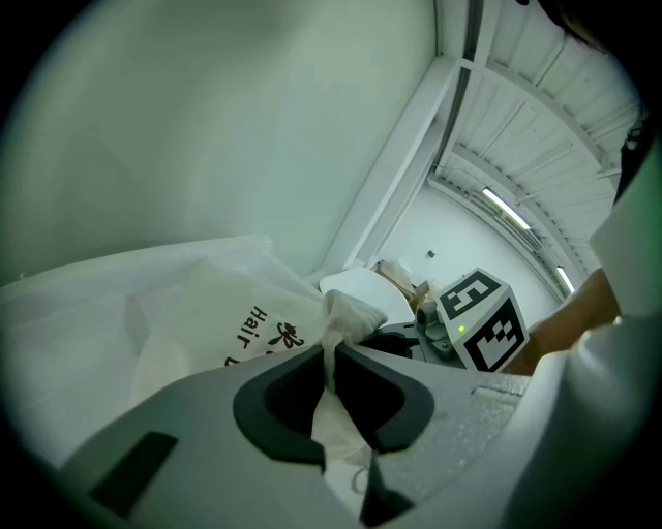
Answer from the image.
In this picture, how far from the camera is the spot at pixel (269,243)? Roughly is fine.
35 centimetres.
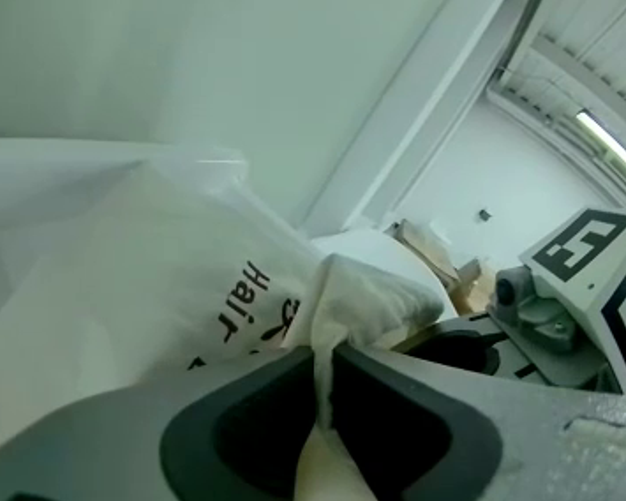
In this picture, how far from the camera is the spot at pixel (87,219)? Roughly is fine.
18 centimetres.
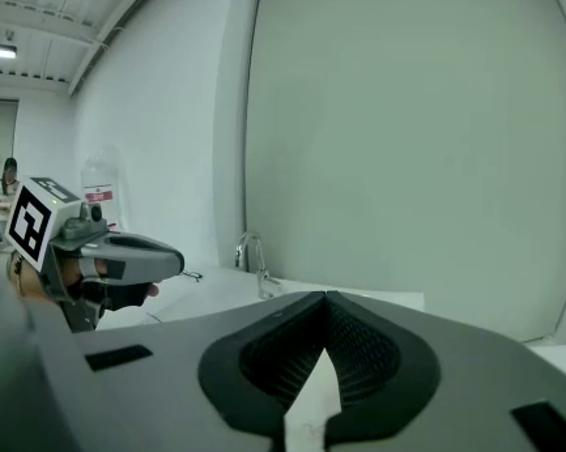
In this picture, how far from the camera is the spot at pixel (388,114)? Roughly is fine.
55 centimetres.
